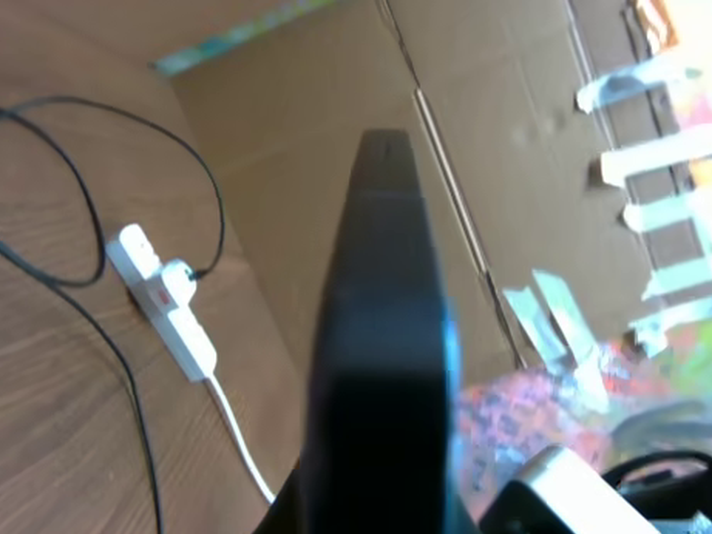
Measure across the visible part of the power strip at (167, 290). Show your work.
Real size ≈ 20.3 cm
Edge pixels: (125, 229), (216, 363)
Size in pixels = √((216 − 125)² + (363 − 229)²) = 162 px
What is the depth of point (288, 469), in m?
0.827
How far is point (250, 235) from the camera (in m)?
1.034
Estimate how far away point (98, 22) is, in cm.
72.2
